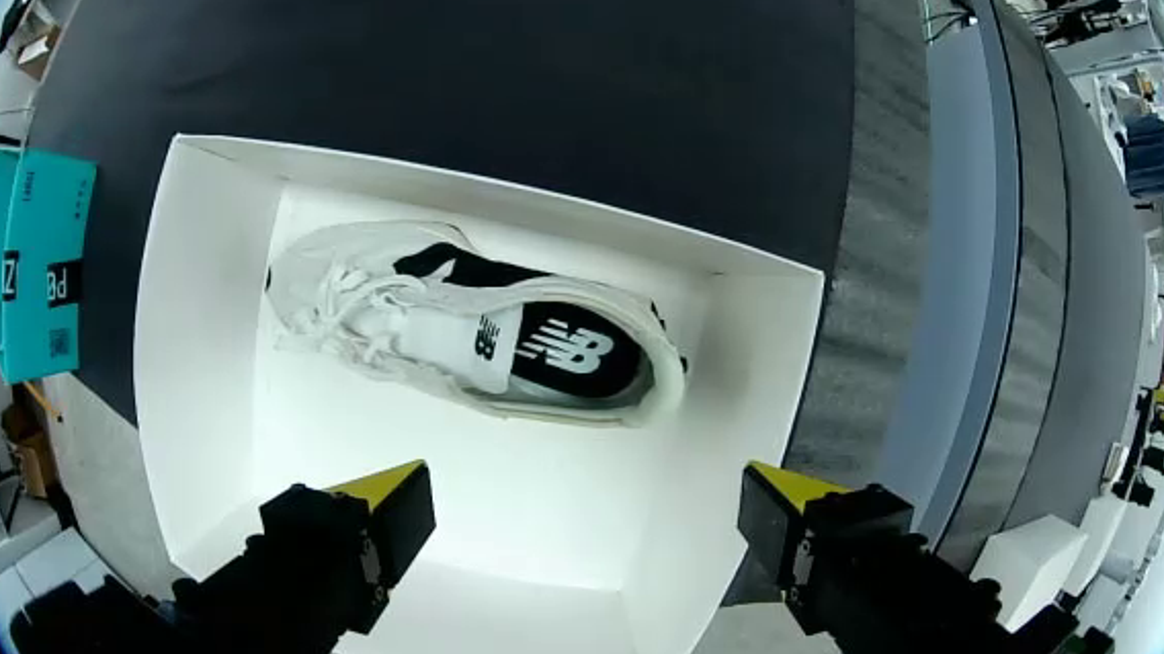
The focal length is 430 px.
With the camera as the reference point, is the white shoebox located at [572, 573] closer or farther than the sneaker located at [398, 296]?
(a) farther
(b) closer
(a) farther
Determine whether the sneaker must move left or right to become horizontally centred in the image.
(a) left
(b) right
(b) right
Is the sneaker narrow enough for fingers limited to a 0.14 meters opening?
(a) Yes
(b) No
(a) Yes
